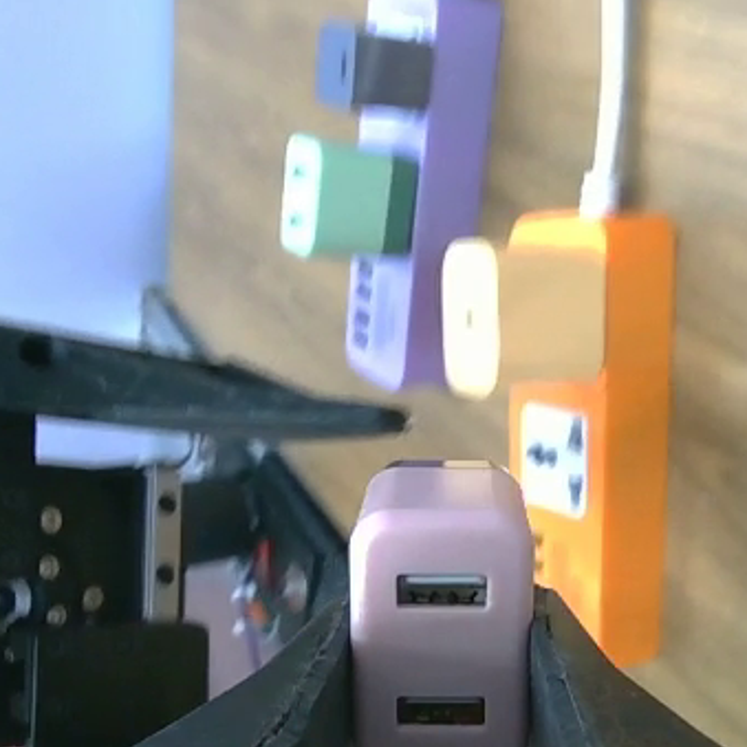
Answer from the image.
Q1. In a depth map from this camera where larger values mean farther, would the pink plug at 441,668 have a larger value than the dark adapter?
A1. no

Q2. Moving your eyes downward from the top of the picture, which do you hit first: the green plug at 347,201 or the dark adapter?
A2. the dark adapter

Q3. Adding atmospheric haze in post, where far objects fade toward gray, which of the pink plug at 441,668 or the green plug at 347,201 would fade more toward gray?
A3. the green plug

